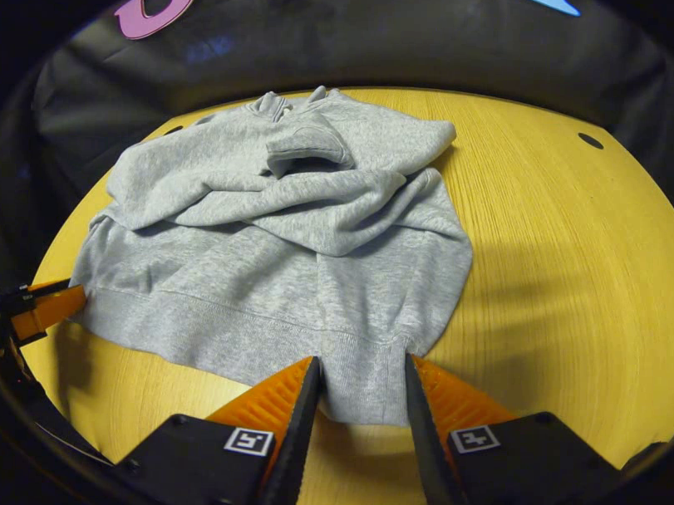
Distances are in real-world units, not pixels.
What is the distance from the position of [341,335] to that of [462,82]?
1.797 ft

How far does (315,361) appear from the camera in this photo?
0.442 feet

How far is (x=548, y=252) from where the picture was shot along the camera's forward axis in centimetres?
16.5

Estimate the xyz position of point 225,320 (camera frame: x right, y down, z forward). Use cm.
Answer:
(-7.7, 5.1, 16.5)

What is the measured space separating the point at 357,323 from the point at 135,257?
229 mm

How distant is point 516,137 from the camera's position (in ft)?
0.910

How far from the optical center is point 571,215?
0.182m

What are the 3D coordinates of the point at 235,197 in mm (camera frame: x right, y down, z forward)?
(-83, -51, 203)

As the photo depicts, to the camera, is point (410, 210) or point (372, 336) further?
point (410, 210)

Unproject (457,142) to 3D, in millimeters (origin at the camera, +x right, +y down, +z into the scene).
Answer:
(144, -155, 276)

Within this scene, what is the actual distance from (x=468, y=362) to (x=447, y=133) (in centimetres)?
22.9

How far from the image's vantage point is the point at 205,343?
0.513ft

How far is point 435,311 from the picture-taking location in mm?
152

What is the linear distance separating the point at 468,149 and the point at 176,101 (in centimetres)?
67.8

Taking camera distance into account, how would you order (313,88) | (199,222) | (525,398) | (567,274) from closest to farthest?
(525,398), (567,274), (199,222), (313,88)

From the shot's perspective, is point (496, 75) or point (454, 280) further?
point (496, 75)

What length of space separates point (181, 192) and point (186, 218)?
1.18 inches

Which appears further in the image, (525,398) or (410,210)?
(410,210)

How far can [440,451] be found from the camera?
0.054 meters

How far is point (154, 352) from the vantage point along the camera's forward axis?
0.156 metres

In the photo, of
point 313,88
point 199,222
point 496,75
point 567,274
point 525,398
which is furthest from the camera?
point 313,88

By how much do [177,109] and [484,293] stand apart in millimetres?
779

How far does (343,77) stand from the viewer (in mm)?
428
